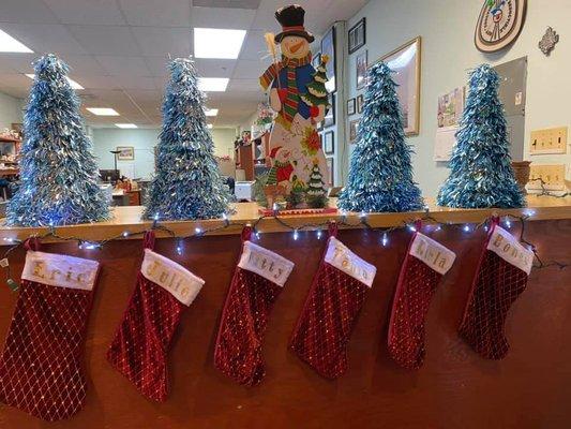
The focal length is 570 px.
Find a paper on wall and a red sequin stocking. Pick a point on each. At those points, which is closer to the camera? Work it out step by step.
Paper on wall: at (445, 143), depth ≈ 354.2 cm
Red sequin stocking: at (152, 322), depth ≈ 185.1 cm
Compare the depths: 185.1 < 354.2
Closer to the camera: red sequin stocking
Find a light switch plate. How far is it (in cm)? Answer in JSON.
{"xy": [547, 177], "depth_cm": 264.7}
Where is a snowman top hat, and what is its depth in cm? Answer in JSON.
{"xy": [292, 23], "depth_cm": 204.4}
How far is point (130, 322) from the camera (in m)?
1.87
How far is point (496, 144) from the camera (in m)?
2.13
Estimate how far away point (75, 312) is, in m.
1.83
